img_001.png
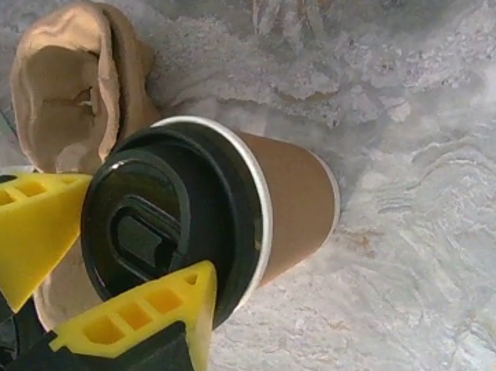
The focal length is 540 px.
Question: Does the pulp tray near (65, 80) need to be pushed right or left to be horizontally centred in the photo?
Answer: Right.

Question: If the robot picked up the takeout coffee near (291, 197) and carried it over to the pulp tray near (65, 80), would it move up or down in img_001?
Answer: Up.

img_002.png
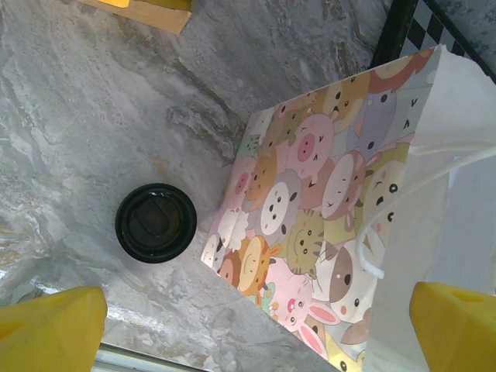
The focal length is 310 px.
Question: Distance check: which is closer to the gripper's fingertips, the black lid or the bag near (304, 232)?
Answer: The bag.

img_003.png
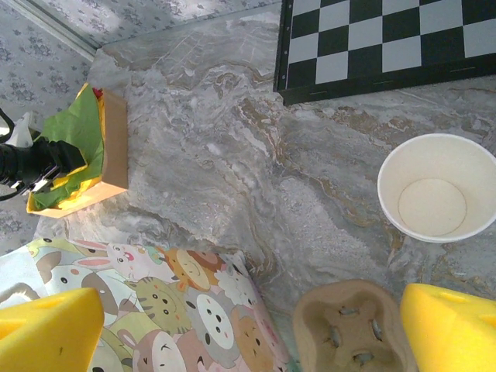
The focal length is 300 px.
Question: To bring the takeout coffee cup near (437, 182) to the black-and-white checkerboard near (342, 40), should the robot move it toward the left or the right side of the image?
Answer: Left.

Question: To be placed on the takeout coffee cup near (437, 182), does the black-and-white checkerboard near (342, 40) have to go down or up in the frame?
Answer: Down.

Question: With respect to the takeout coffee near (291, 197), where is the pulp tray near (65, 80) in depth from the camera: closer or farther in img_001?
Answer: Farther.

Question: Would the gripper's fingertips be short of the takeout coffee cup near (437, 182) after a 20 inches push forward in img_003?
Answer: No.

